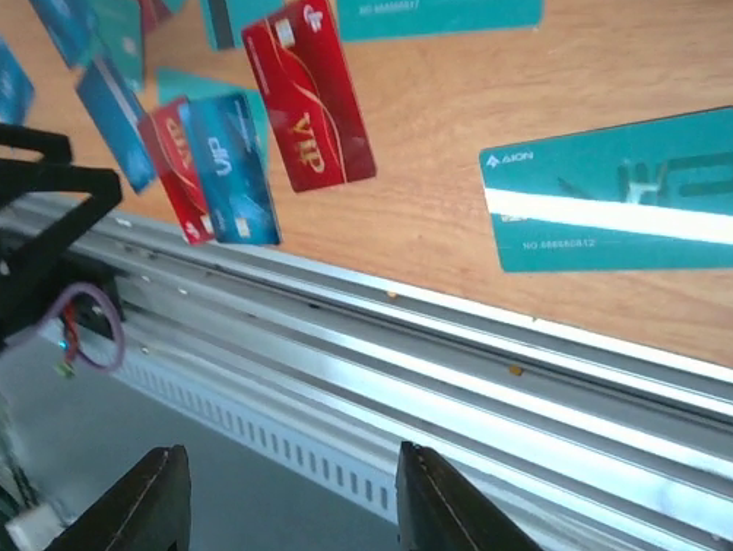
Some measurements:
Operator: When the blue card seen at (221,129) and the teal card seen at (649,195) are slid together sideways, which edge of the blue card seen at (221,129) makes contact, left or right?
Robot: right
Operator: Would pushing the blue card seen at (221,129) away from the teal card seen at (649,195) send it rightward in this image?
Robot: no
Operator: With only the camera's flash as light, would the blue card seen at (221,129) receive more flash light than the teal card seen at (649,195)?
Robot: no
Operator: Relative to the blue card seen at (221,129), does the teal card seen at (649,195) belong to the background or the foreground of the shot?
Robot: the foreground
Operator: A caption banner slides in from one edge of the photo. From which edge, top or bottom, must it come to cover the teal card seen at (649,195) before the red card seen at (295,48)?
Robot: bottom
